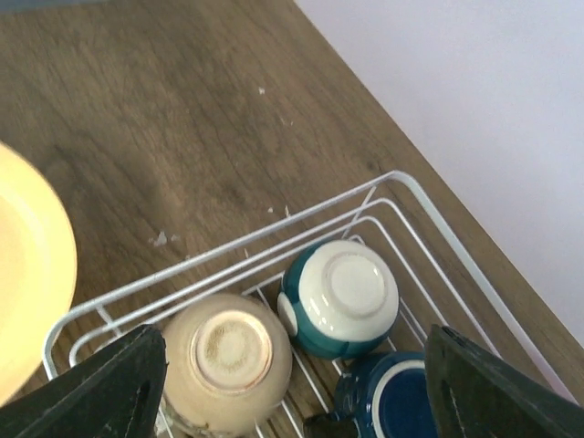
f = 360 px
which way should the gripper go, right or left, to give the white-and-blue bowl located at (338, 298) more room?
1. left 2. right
1
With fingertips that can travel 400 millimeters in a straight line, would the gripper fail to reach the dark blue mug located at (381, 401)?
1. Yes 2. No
2
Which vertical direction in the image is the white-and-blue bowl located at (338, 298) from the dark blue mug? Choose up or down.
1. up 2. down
1
